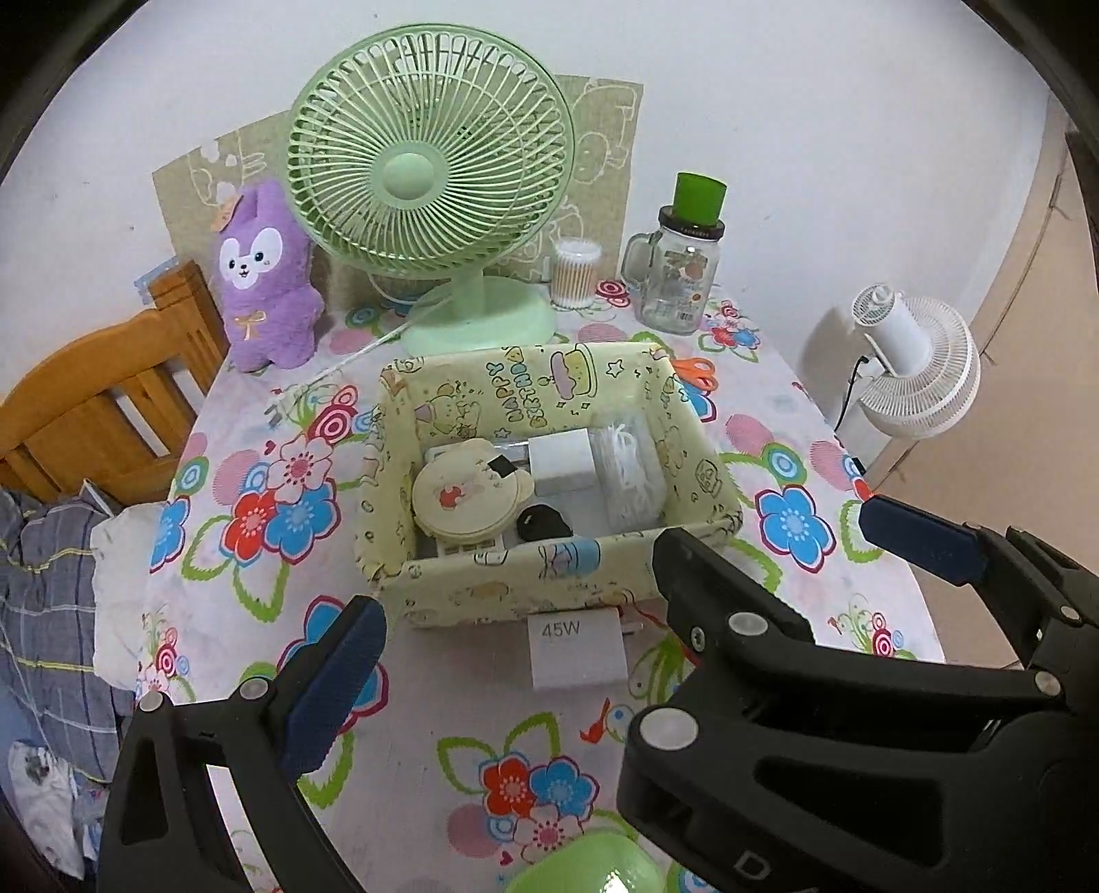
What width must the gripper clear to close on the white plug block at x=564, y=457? 4.4 centimeters
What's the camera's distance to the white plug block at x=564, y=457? 29.9 centimeters
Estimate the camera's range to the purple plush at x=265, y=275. 32.4 centimeters
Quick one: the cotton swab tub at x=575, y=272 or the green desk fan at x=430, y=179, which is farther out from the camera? the cotton swab tub
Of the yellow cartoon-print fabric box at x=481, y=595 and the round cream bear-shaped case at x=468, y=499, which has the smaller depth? the yellow cartoon-print fabric box
